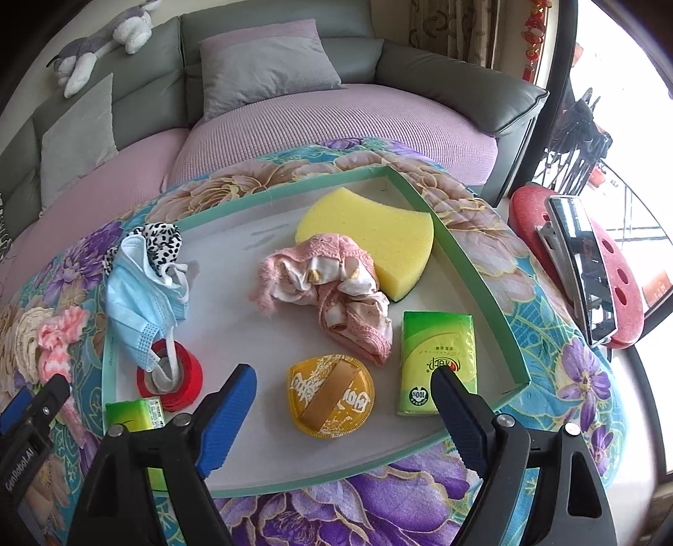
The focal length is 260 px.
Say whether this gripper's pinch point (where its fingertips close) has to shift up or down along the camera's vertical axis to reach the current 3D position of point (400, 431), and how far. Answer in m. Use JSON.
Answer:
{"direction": "down", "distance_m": 0.046}

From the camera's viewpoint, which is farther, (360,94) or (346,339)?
(360,94)

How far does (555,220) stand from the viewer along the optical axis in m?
0.188

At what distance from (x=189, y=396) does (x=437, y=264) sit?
208mm

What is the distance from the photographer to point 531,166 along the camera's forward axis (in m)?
0.881

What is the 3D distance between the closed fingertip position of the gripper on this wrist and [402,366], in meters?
0.038

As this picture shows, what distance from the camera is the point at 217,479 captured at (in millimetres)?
125

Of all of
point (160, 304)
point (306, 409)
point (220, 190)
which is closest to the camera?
point (306, 409)

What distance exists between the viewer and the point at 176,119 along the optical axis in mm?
603

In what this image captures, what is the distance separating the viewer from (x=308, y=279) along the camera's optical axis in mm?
156

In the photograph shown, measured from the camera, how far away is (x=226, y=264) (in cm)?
21.3

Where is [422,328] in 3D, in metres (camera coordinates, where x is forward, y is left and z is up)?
(0.151, -0.050, -0.019)

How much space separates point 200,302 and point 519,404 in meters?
0.260

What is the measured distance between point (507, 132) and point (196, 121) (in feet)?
3.232

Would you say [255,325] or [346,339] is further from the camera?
[255,325]

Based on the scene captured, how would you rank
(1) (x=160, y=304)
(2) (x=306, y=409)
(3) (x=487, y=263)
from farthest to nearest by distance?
1. (3) (x=487, y=263)
2. (1) (x=160, y=304)
3. (2) (x=306, y=409)

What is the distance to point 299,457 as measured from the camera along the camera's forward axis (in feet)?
0.443

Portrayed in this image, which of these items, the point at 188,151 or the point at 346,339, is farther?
the point at 188,151

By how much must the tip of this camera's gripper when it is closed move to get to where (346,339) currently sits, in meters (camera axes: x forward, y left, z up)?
(0.033, -0.002, 0.010)

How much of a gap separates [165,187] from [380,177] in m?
0.414

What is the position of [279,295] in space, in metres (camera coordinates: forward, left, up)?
(0.162, 0.039, 0.001)

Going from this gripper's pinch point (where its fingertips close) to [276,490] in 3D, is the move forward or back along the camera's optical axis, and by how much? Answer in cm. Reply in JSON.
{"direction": "back", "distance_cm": 2.5}

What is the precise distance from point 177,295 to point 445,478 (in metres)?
0.228

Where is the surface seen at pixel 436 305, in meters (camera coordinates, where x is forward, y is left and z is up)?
(0.178, -0.069, -0.007)

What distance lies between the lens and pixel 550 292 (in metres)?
0.183

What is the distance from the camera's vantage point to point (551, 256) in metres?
0.223

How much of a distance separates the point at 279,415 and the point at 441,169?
0.350m
